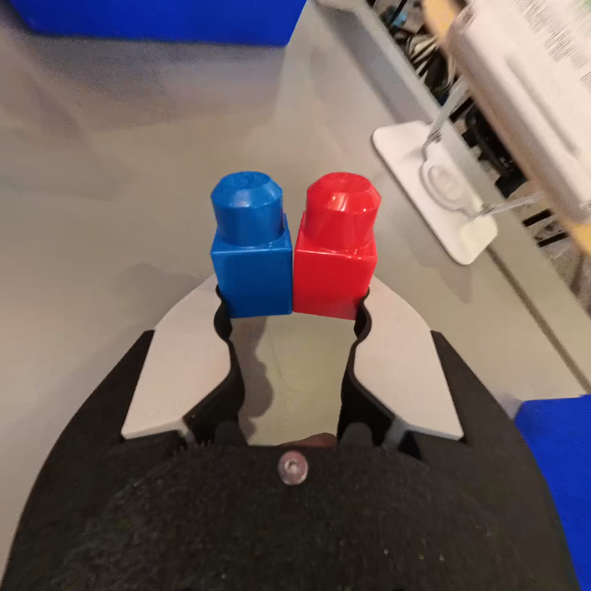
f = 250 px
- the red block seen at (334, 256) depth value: 0.093 m
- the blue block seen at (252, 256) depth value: 0.095 m
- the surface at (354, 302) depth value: 0.108 m
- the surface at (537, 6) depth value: 0.202 m
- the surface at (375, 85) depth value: 0.396 m
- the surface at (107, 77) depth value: 0.200 m
